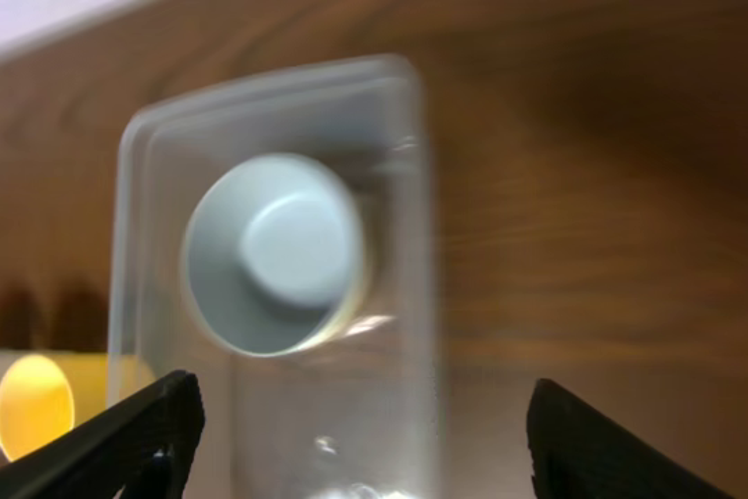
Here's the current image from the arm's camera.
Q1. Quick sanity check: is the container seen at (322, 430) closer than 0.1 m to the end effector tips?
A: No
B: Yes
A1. A: No

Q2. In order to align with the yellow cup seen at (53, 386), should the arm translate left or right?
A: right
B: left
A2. B: left

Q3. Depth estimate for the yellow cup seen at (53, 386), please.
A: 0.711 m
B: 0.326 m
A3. B: 0.326 m

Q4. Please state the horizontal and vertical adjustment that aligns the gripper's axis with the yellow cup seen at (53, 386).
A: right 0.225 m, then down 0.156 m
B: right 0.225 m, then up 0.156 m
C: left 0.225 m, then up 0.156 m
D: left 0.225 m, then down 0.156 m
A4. D: left 0.225 m, then down 0.156 m

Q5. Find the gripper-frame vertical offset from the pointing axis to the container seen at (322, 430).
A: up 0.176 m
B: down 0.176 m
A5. B: down 0.176 m

